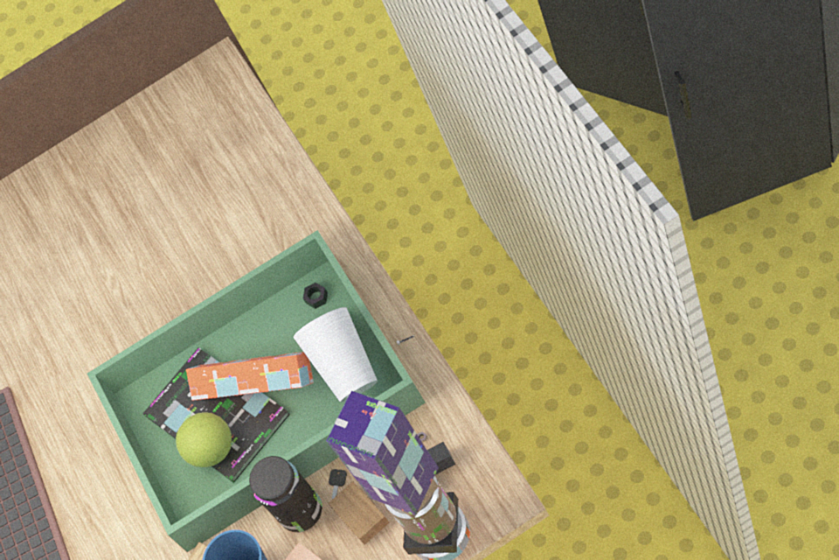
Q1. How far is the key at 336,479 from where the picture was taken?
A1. Roughly 2.48 m from the viewpoint.

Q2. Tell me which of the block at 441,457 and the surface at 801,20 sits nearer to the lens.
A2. The block at 441,457 is closest.

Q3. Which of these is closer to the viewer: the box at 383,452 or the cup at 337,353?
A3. The box is the nearer one.

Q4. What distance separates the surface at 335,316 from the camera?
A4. Roughly 2.46 m.

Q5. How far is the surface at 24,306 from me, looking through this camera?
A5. Looks like 2.75 m.

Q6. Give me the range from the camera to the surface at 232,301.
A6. It's roughly 2.61 m from the lens.

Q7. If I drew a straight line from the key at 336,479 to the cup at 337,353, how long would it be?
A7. About 0.18 m apart.

